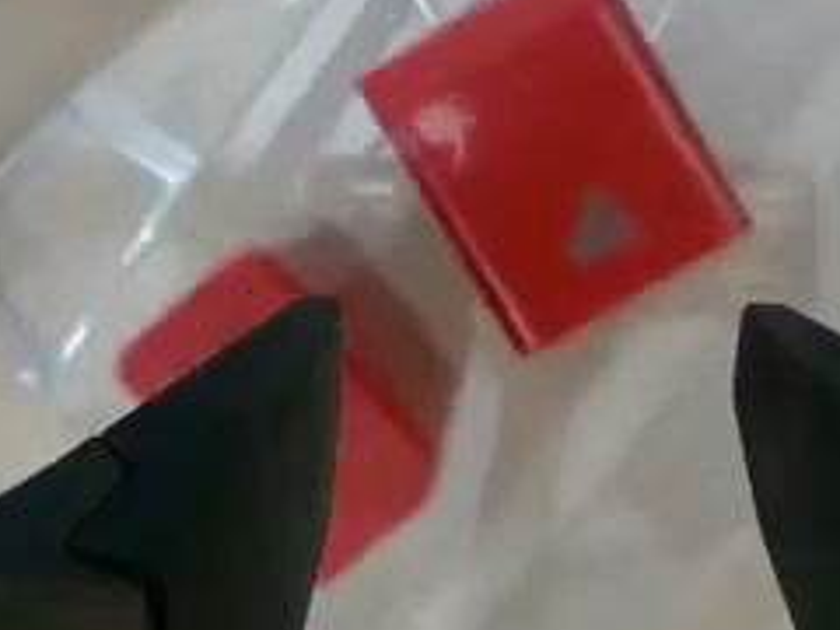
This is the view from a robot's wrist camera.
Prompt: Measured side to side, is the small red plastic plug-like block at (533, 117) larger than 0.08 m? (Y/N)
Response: N

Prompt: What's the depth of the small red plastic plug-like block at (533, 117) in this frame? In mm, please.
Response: 185 mm from the camera.

